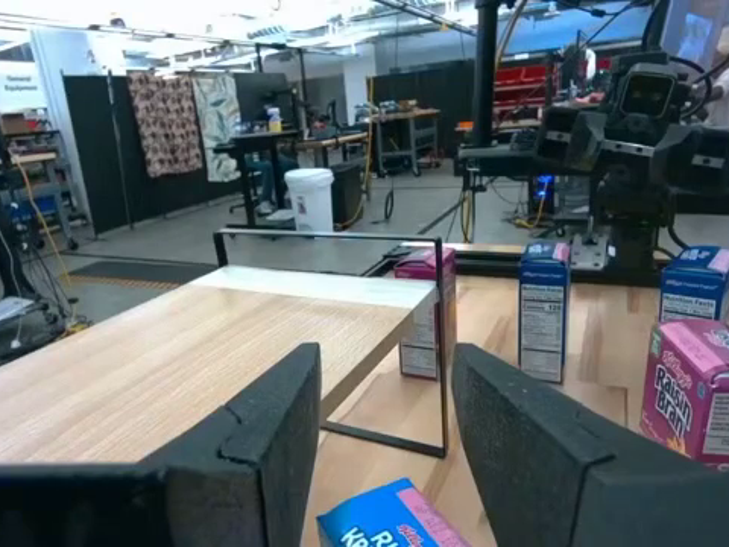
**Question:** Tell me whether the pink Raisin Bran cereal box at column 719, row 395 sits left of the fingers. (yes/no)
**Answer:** no

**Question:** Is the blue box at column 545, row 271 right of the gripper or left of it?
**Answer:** The answer is right.

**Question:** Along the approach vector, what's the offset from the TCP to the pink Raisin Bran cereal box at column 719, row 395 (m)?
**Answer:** Something like 0.115 m.

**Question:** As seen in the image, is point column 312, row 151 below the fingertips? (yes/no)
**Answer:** No.

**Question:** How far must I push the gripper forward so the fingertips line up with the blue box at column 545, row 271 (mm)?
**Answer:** Roughly 325 mm.

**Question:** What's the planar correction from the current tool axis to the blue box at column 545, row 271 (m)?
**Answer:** Move the gripper 0.173 m to the right and 0.091 m down.

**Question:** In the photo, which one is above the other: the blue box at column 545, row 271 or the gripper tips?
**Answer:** The blue box at column 545, row 271 appears above the gripper tips in the photo.

